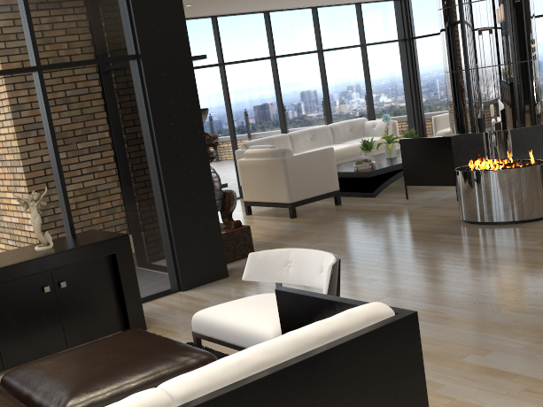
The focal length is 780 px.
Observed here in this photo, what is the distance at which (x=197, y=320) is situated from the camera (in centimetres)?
445

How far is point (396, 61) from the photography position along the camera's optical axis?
14.0m

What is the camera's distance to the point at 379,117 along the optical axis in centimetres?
1381

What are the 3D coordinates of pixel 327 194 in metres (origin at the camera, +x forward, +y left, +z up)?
(9.84, -0.70, 0.11)

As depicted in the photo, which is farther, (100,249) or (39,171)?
(39,171)

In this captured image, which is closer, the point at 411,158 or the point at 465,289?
the point at 465,289

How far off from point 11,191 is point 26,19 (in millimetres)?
1302

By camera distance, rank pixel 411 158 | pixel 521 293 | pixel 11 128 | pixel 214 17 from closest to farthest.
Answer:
pixel 521 293
pixel 11 128
pixel 411 158
pixel 214 17

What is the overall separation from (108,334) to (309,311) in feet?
9.11

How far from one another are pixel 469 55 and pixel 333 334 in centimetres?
520

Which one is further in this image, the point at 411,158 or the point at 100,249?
the point at 411,158

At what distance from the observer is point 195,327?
14.7ft

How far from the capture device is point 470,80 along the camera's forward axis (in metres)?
7.34

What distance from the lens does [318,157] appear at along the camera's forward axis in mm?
9733

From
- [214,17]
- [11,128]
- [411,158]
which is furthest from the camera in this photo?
[214,17]

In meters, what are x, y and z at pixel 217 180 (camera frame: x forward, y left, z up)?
(7.64, 0.53, 0.23)

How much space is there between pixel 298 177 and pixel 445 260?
3.36 metres

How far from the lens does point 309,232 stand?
336 inches

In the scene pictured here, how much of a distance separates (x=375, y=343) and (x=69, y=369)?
1624 millimetres

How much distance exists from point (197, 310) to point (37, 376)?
2507mm

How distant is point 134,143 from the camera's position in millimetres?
6553

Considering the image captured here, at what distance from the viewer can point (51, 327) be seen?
5.43 meters

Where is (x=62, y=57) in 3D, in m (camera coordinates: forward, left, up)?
(6.16, 1.64, 1.14)
